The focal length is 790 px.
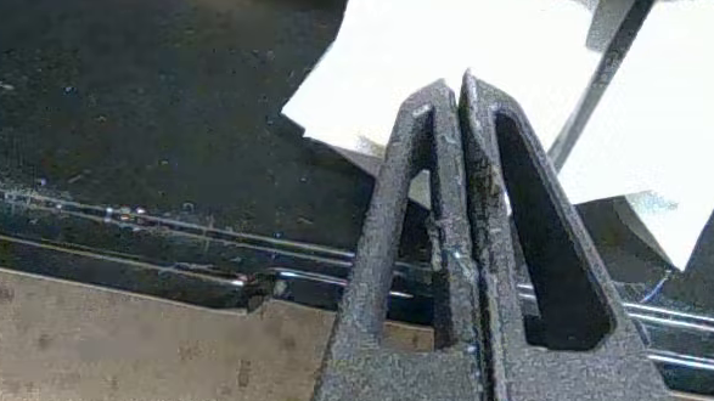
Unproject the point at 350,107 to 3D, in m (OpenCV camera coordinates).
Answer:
(-0.001, -0.016, 0.138)

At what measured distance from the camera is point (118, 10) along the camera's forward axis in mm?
149

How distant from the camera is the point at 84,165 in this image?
0.492 feet

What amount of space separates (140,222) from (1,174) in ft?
0.093

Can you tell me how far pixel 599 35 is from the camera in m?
0.138

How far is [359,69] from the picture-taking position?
13.7cm

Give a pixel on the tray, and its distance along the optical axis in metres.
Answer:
(101, 99), 0.150 metres

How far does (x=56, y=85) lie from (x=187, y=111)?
2.5 centimetres

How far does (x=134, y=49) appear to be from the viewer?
0.489 ft

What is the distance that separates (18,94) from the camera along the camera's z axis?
0.151 meters

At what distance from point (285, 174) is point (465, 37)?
0.042 meters

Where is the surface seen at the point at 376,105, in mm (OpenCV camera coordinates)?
(4, -17, 138)

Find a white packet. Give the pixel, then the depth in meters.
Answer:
(453, 39), 0.137 meters

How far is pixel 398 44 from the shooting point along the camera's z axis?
0.137m

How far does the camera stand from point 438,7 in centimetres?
13.6

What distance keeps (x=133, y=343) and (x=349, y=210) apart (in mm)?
46
